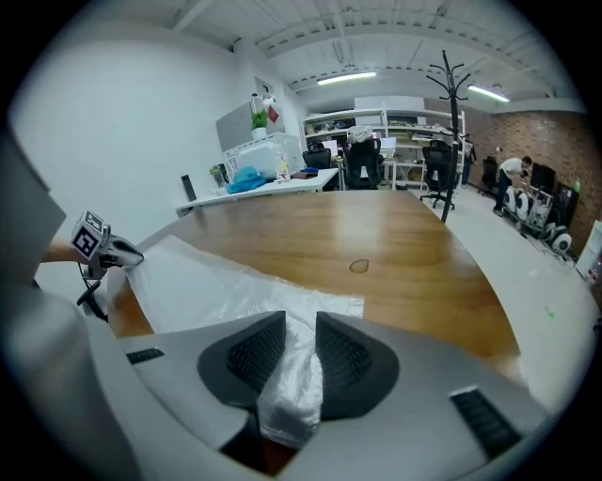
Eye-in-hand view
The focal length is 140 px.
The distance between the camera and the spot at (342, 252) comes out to 178 mm.
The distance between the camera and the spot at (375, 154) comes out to 1533 mm.
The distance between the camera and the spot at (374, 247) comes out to 173 mm.
